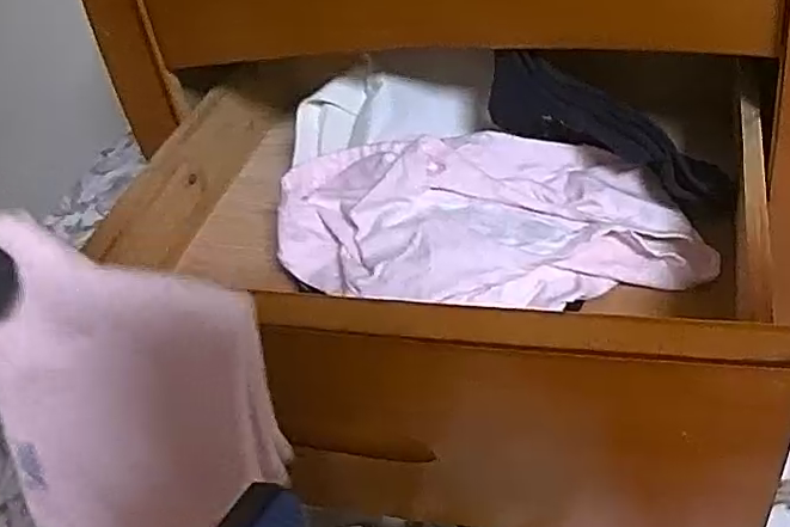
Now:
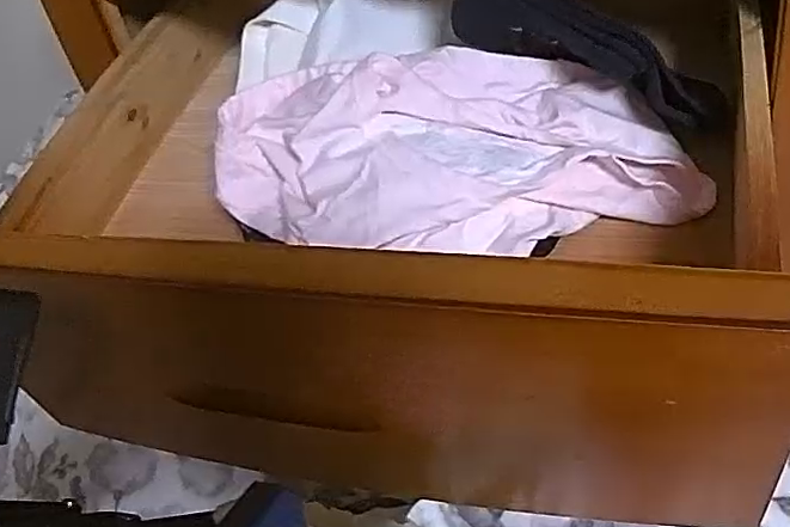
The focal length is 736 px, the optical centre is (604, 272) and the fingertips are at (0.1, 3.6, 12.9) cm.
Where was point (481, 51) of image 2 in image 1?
[515, 137]
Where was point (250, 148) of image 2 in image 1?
[310, 215]
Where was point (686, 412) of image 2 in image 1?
[697, 445]
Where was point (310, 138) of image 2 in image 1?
[366, 209]
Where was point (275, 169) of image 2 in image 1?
[333, 234]
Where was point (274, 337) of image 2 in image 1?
[329, 373]
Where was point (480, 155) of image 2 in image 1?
[516, 228]
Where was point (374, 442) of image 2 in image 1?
[422, 472]
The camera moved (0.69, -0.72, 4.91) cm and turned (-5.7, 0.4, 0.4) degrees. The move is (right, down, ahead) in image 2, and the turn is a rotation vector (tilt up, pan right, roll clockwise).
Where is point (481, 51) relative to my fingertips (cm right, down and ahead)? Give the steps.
Same point in image 1: (515, 137)
Lens distortion: too large to triangulate
Estimated depth: about 34.4 cm
Right of the camera: about -6.0 cm
Down from the camera: about -10.7 cm
From the fingertips = (right, down, depth) - fingertips = (-6.0, -10.7, 34.4) - (0.1, 3.6, 12.9) = (-6.1, -14.3, 21.5) cm
Between the fingers? no
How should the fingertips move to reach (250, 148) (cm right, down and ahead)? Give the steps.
Same point in image 1: (310, 215)
Lens distortion: too large to triangulate
Estimated depth: about 31.6 cm
Right of the camera: about -16.8 cm
Down from the camera: about -5.8 cm
From the fingertips = (right, down, depth) - fingertips = (-16.8, -5.8, 31.6) - (0.1, 3.6, 12.9) = (-16.9, -9.4, 18.7) cm
Between the fingers? no
